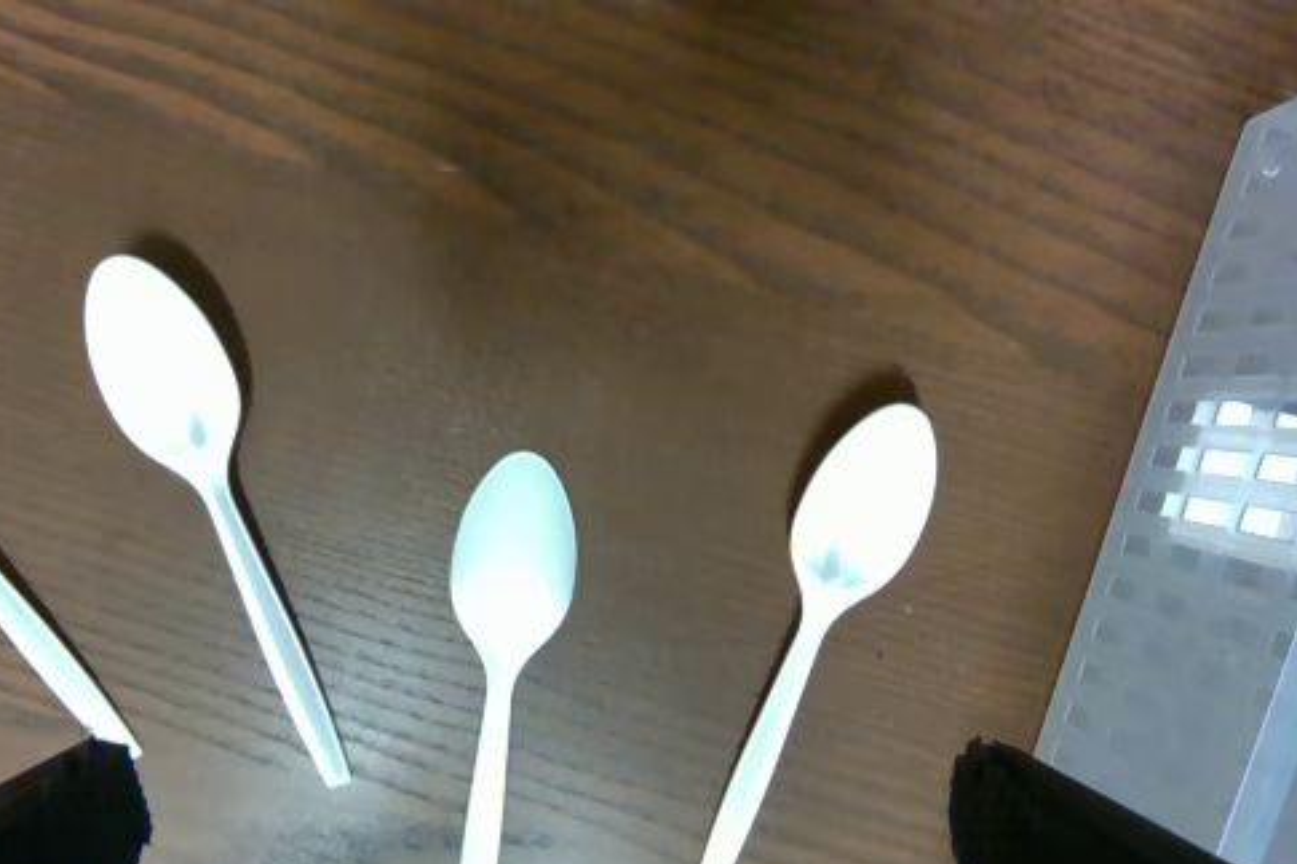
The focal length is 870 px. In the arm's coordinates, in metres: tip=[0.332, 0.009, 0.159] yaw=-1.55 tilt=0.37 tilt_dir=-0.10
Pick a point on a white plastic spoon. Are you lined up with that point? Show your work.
White plastic spoon: at (514, 549)
Going straight down, the gripper lands at: (507, 549)
Gap right in the image ~ 0.002 m
Gap up in the image ~ -0.001 m
Image right, in the arm's axes = (cos(yaw), sin(yaw)) = (cos(-1.55), sin(-1.55)) = (0.021, -1.000)
Image up, in the arm's axes = (-sin(yaw), cos(yaw)) = (1.000, 0.021)
Move = gap right * image right + gap up * image up = 0.002 * (0.021, -1.000) + (-0.001) * (1.000, 0.021) = (-0.001, -0.002) m
Target = tip + move = (0.332, 0.009) + (-0.001, -0.002) = (0.331, 0.007) m
Length of the move = sqrt((-0.001)**2 + (-0.002)**2) = 0.002 m
Lined up (within 0.02 m)? 0.002 < 0.02, so yes
